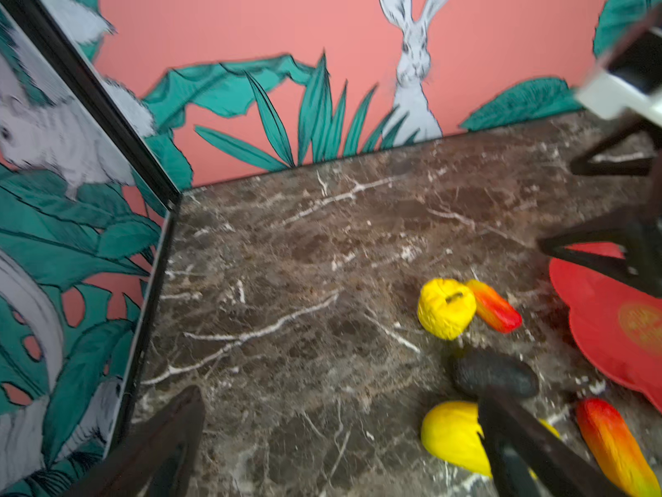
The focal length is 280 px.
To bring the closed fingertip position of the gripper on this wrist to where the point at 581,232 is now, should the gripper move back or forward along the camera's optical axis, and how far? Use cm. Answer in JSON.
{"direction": "forward", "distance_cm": 9.0}

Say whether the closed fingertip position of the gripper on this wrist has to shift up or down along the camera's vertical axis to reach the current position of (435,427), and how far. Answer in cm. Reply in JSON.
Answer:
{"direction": "down", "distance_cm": 11.6}

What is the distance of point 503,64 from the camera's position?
49.8 cm

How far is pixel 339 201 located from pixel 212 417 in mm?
363

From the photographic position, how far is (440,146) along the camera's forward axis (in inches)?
22.71

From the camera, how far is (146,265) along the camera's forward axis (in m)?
0.532

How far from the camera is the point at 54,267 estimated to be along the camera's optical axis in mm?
363

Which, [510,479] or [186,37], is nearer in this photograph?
[510,479]

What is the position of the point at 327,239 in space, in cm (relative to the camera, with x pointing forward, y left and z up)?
(47.7, 0.4, 1.6)

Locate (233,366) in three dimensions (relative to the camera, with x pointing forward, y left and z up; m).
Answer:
(0.379, 0.128, -0.145)

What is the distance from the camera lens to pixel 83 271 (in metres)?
0.403

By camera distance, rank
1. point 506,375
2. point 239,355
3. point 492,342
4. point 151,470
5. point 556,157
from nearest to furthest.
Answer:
1. point 151,470
2. point 506,375
3. point 492,342
4. point 239,355
5. point 556,157

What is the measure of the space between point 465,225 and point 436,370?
231 millimetres

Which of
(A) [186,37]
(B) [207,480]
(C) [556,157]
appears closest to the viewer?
(B) [207,480]

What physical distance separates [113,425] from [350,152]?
1.888ft

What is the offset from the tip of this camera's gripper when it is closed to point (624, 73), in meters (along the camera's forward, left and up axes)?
(0.054, -0.164, 0.142)

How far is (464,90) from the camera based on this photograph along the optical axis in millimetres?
524

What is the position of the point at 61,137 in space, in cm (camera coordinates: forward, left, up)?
(40.8, 38.2, 14.8)

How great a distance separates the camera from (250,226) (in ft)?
1.697

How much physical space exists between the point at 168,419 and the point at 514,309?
1.359 ft

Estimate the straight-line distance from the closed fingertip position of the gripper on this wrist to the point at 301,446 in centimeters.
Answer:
27.6

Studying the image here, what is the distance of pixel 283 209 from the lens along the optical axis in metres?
0.532

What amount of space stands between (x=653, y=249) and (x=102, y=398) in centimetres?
59.3

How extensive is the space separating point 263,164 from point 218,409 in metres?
0.432

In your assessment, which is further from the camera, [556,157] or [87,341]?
[556,157]

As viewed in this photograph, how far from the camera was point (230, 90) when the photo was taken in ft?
1.612

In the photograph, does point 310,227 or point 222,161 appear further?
point 222,161
